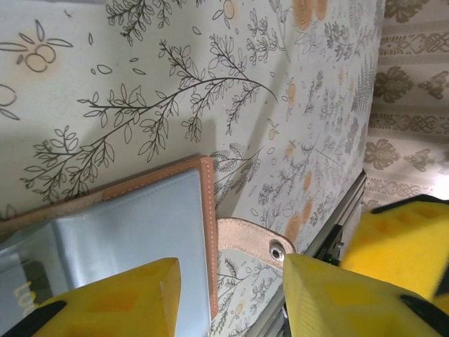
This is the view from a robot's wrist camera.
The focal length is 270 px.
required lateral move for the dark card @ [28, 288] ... Left
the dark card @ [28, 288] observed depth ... 3.0 inches
